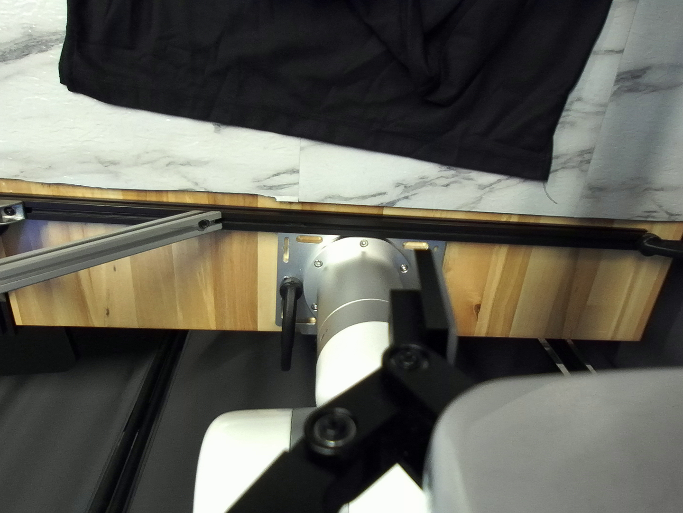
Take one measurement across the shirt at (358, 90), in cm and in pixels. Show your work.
Actual span ~ 47.0 cm
Edges: (69, 90), (571, 90)
Span in pixels = 571 - 69 = 502 px
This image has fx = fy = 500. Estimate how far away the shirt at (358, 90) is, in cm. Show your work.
Distance from the camera = focal length * actual span / span in pixels = 500 * 47.0 / 502 = 46.8 cm
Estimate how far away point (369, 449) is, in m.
0.10
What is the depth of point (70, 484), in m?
0.77
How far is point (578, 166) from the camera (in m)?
0.53
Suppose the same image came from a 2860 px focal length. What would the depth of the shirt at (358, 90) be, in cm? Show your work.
Distance from the camera = focal length * actual span / span in pixels = 2860 * 47.0 / 502 = 267.8 cm
